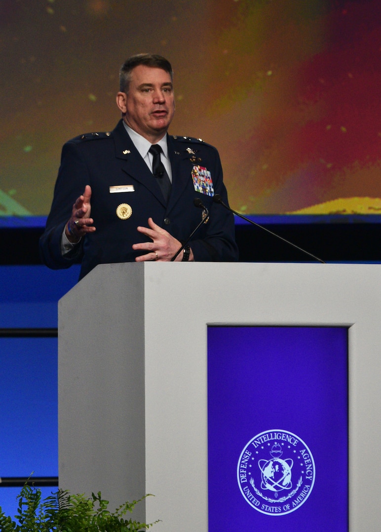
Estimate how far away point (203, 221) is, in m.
10.634
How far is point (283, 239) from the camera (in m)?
10.643
